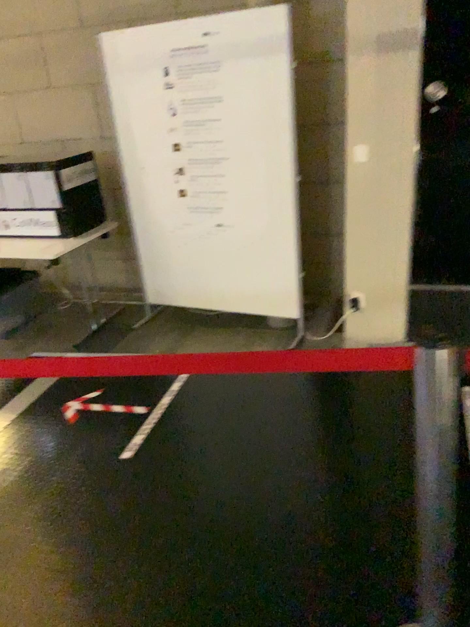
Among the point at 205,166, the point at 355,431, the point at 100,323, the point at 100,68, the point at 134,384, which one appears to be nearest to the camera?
the point at 355,431

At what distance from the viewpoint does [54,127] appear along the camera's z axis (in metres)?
4.14

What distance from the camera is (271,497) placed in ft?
6.60

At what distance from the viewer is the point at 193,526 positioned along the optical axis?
193 centimetres

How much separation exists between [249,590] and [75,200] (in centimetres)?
299

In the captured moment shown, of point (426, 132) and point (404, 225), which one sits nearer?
point (426, 132)

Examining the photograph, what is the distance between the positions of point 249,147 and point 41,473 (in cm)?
207

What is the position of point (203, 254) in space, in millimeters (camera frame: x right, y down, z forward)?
(-206, -348, 3475)

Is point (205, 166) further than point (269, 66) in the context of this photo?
Yes

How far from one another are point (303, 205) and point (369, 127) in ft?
4.23

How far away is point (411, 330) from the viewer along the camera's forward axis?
2.91 meters

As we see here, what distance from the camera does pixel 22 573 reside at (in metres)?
1.82

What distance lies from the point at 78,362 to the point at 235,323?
2.54m

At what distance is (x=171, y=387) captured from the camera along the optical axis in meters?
2.85

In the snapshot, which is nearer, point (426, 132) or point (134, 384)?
point (426, 132)

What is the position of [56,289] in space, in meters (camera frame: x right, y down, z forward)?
(-1.59, -0.16, 4.63)

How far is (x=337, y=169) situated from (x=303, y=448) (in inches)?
56.9

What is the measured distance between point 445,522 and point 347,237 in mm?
1613

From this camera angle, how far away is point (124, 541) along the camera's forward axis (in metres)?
1.90

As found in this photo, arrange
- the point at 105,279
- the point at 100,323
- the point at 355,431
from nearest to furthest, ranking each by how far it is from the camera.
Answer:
the point at 355,431, the point at 100,323, the point at 105,279

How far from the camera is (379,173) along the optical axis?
8.65ft

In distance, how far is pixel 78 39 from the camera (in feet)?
12.5

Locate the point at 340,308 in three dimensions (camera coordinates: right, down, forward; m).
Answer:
(0.61, 0.01, 2.99)
